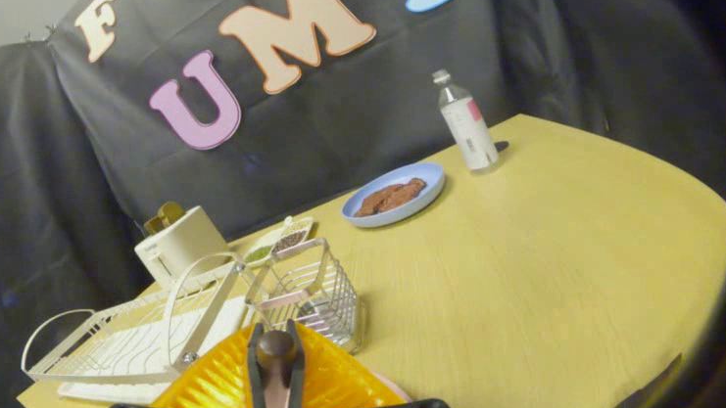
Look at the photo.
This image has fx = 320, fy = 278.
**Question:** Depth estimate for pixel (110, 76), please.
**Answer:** Roughly 81.5 centimeters.

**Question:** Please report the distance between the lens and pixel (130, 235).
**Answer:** Roughly 88.0 centimeters.

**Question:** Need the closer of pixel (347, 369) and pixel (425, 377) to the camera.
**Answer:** Pixel (347, 369).

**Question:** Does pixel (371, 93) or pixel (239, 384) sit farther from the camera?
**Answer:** Pixel (371, 93).

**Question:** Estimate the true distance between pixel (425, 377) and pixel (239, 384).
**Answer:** Roughly 17.0 centimeters.

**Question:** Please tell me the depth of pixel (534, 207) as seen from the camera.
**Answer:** Roughly 34.6 centimeters.

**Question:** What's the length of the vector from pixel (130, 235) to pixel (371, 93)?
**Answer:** Roughly 93.9 centimeters.

